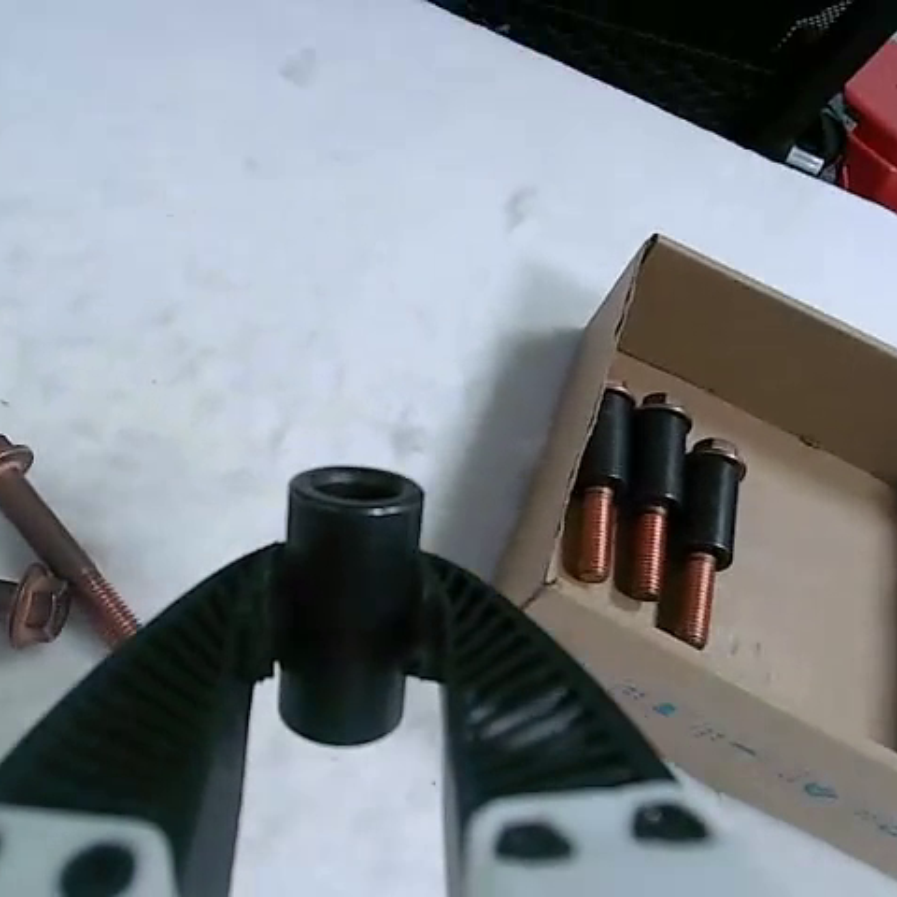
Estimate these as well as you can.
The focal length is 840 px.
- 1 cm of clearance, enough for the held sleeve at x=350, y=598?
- No
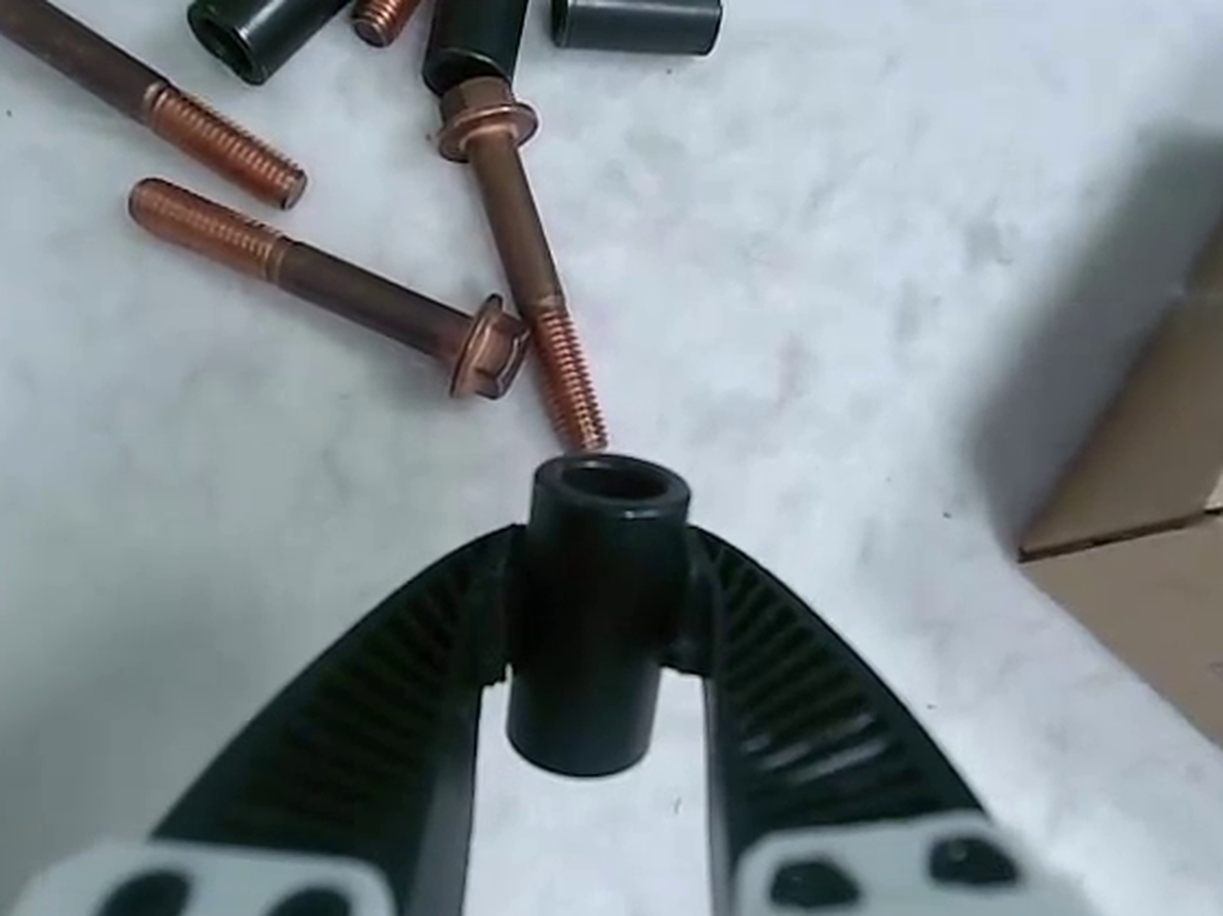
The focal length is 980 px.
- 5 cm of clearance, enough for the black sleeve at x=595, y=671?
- Yes
